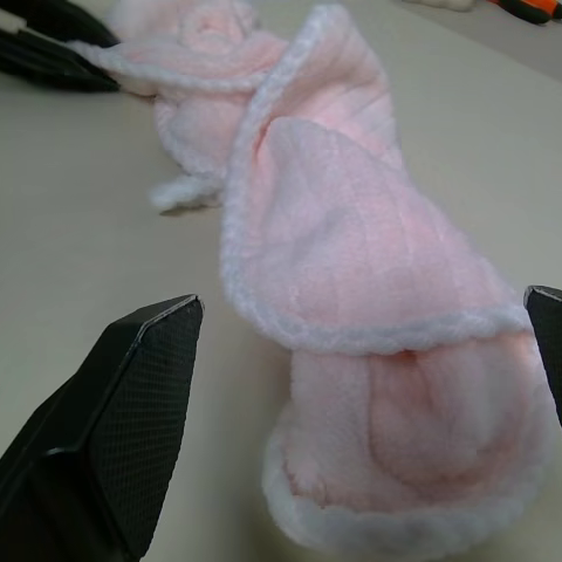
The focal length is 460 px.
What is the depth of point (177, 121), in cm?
23.7
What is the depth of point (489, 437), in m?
0.13
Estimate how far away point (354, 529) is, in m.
0.11
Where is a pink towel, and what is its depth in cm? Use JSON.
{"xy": [409, 445], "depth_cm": 12.6}
